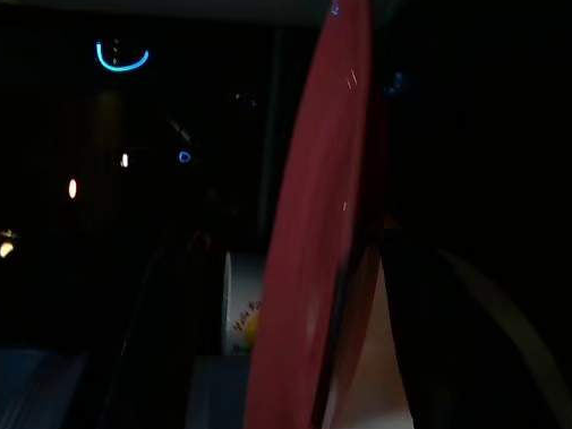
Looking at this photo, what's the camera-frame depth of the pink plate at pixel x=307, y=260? Relative to the camera, the pink plate at pixel x=307, y=260 sits at a depth of 9.1in.
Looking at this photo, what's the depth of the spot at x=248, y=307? Relative to the camera, the spot at x=248, y=307 sits at a depth of 15.3in.
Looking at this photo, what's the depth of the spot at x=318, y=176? Relative to the camera, the spot at x=318, y=176 sits at a depth of 9.3in.
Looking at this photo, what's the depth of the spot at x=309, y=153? Relative to the camera, the spot at x=309, y=153 sits at a depth of 9.6in.
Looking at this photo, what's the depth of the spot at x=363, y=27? Relative to the camera, the spot at x=363, y=27 sits at a depth of 4.2in.
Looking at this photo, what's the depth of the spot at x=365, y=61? Relative to the camera, the spot at x=365, y=61 sits at a depth of 3.9in.
